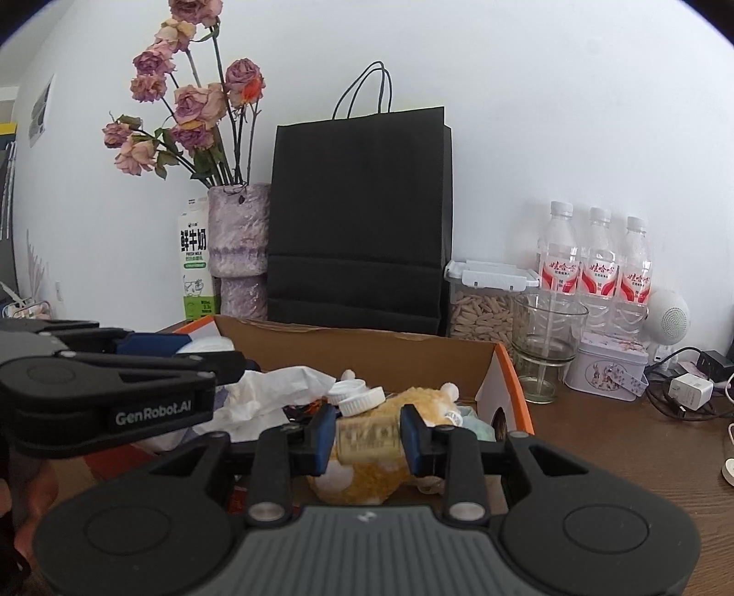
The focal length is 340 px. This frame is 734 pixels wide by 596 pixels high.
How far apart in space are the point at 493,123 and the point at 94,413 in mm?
551

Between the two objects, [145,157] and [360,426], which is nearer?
[360,426]

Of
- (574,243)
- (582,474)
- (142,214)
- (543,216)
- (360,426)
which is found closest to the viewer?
(582,474)

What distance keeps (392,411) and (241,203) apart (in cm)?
42.3

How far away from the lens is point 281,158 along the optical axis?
1.427 feet

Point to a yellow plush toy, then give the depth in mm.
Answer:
(363, 482), 181 mm

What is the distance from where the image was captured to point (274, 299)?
19.63 inches

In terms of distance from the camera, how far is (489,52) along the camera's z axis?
1.226 feet

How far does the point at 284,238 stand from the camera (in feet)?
1.533

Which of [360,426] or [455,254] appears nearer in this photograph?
[360,426]

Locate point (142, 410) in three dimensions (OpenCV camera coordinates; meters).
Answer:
(-0.077, 0.027, 0.096)

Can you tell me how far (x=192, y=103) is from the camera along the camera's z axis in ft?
1.114

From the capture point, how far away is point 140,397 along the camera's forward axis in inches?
3.69

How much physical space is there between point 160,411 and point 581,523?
0.128 m

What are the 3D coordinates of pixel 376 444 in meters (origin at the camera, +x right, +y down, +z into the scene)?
(0.004, 0.062, 0.182)

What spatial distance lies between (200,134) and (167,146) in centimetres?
16.0

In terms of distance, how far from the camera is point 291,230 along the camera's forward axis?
0.460 metres

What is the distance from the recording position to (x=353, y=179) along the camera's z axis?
41.1 centimetres
